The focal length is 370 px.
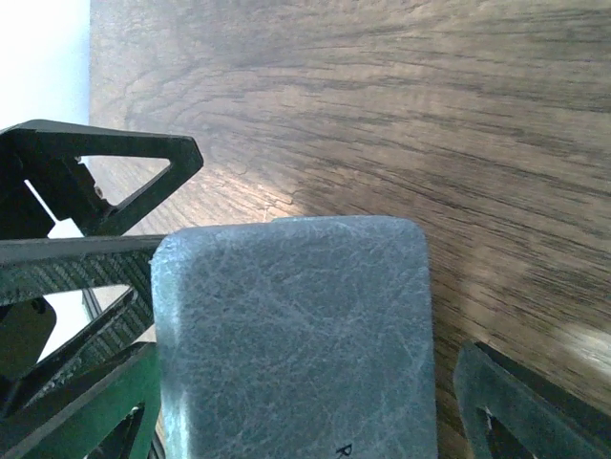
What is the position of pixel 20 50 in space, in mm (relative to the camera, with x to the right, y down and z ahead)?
(-402, -254, 524)

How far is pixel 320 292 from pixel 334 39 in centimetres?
11.4

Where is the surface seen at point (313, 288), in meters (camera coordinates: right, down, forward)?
(0.002, 0.012, 0.075)

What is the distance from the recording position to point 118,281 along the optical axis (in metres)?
0.093

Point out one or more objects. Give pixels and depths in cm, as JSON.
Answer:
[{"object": "lid", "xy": [286, 326], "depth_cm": 7.2}]

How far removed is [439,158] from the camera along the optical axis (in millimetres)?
115

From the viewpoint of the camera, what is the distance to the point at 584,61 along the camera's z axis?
0.085 meters

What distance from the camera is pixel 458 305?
11.3 cm

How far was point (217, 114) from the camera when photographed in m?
0.230

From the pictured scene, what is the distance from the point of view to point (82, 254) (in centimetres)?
8.7

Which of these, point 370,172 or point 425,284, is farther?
point 370,172

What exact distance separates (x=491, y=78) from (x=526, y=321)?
0.066m

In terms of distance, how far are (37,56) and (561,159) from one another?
2.219 ft

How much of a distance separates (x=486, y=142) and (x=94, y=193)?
0.175m

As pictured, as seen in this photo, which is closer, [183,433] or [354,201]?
[183,433]

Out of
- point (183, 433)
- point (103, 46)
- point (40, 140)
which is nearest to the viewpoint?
point (183, 433)

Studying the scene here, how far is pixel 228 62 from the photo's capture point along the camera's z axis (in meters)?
0.215

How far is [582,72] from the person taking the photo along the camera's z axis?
86 mm
